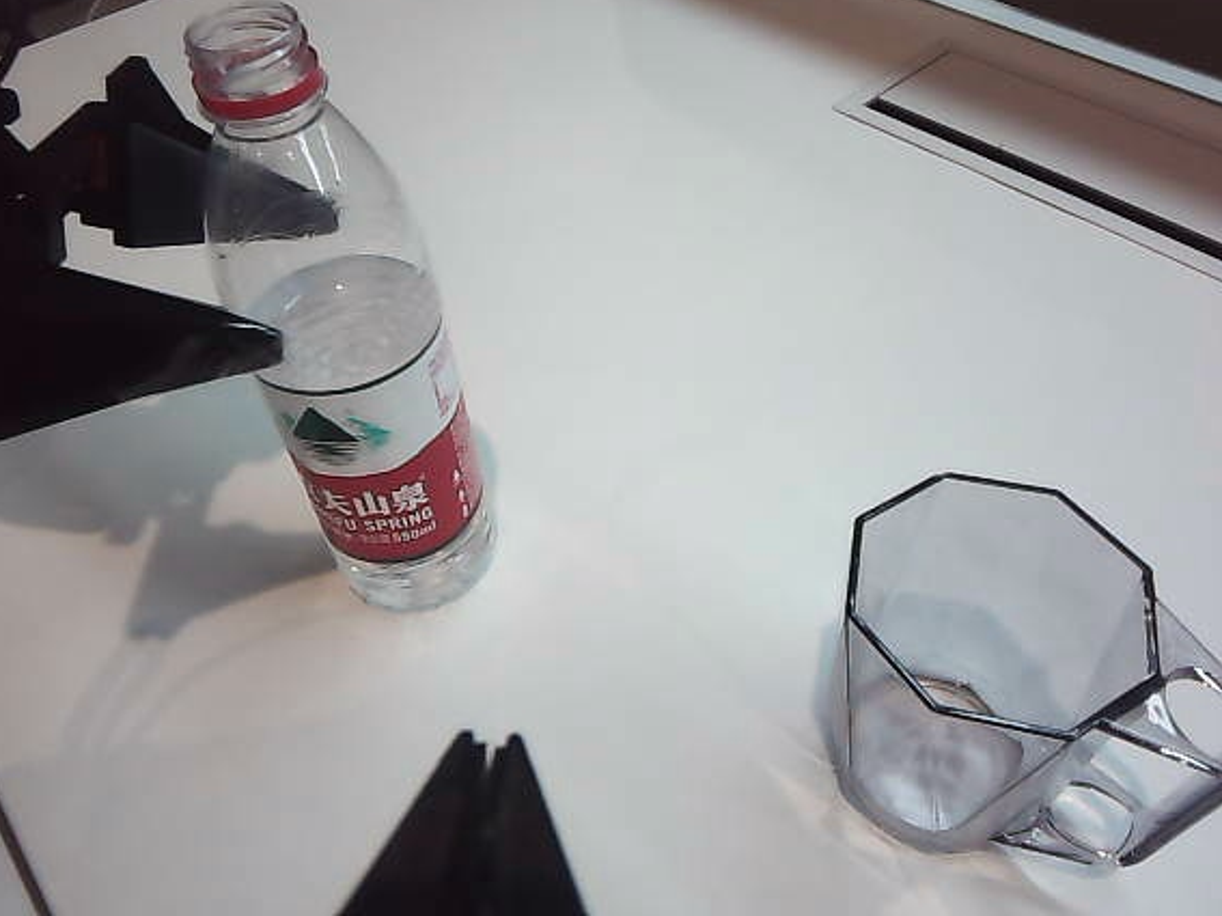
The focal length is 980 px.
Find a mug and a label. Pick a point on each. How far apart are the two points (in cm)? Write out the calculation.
Mug: pixel (1031, 705), depth ≈ 31.5 cm
Label: pixel (384, 458), depth ≈ 30.6 cm
Offset across the image ≈ 22.0 cm
Depth offset = 31.5 - 30.6 = 0.9 cm
Straight-line distance = √(offset across the image² + depth offset²) = √(22.0² + 0.9²) = 22.0 cm
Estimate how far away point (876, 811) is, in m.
0.31
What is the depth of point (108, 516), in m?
0.43
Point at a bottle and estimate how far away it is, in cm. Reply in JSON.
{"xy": [317, 248], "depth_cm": 25.6}
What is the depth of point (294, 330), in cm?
26.7
